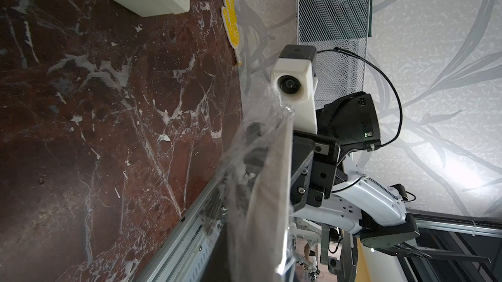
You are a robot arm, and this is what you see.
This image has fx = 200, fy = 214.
> Sideways distance, fingertips to the plastic wrap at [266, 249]? Use centimetres.
0.5 cm right
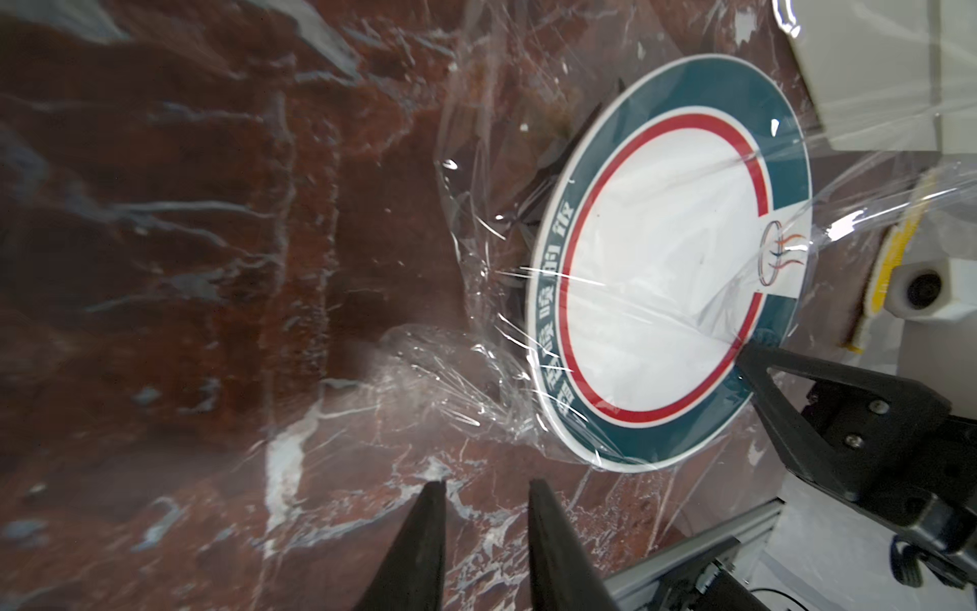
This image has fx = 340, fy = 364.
> Sideways distance, fingertips to the plastic wrap at [687, 278]? Use centimetres.
11.0 cm right
